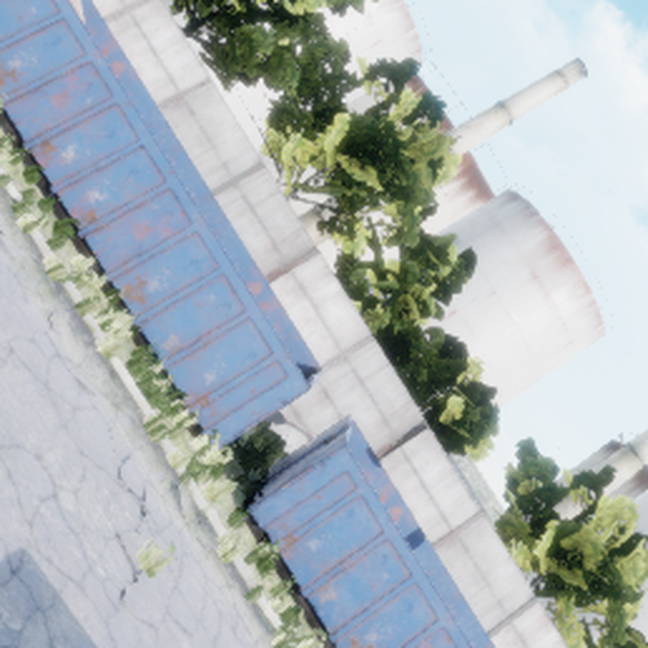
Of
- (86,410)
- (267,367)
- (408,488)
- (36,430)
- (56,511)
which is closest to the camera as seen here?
(56,511)

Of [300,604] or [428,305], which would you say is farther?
[428,305]

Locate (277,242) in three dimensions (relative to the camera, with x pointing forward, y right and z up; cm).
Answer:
(2352, -113, 243)

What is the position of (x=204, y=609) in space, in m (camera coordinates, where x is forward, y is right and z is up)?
(12.73, -1.45, -3.82)

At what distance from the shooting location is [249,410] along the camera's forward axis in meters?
16.7

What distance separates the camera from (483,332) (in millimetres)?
52697

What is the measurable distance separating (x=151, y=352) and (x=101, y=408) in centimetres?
227

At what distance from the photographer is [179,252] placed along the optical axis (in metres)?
16.8

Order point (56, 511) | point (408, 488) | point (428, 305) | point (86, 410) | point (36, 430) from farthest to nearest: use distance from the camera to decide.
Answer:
point (428, 305) > point (408, 488) > point (86, 410) > point (36, 430) > point (56, 511)

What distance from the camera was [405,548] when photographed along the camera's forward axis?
54.5 feet

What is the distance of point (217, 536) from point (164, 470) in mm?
1522

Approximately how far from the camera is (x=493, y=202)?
187 feet

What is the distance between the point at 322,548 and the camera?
55.0 ft

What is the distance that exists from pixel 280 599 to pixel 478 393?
13657mm

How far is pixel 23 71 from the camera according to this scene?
55.2 feet

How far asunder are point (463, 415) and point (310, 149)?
32.7 feet

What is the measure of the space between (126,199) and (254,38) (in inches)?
493

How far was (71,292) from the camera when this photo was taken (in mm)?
15040

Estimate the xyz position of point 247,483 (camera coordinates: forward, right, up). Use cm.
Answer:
(1858, -136, -318)

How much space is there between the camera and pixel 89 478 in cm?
1169

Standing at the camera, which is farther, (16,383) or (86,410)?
(86,410)

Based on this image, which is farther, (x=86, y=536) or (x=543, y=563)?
(x=543, y=563)

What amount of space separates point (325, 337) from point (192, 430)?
24.0 ft
